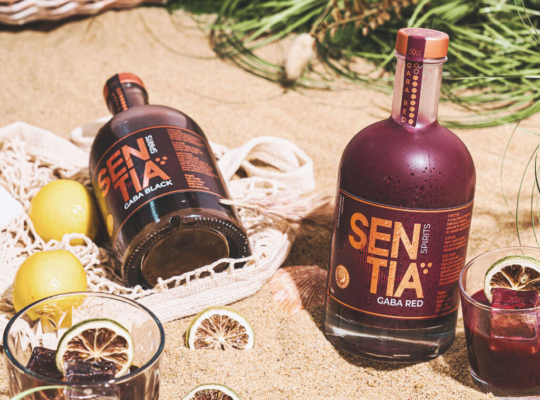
depth to the orange bottle cap at (431, 41) (inches)	21.2
the yellow lemon at (47, 280) width estimate (inches)	2.1
width across the standing purple bottle at (400, 220) (inches)	3.4
deeper object, the ice cube at (88, 371) vs the standing purple bottle at (400, 220)	standing purple bottle
est. length of the orange bottle cap at (431, 41) (inches)	1.2
length of the dried lime slice at (97, 344) (inches)	1.7
the ice cube at (88, 371) longest dimension (inches)	1.1
length (the standing purple bottle at (400, 220)) (inches)	8.5
